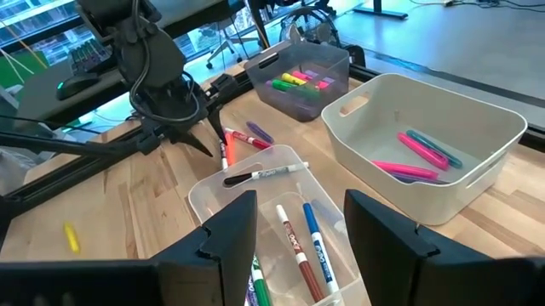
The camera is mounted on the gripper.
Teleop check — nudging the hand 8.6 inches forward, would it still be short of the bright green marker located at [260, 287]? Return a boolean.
False
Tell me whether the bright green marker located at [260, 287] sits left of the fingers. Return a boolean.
True
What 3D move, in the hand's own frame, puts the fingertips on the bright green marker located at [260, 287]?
Left: 1.2 inches; down: 7.1 inches; forward: 5.0 inches
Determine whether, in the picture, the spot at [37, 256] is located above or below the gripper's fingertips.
Below
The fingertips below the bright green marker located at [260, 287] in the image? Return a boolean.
False
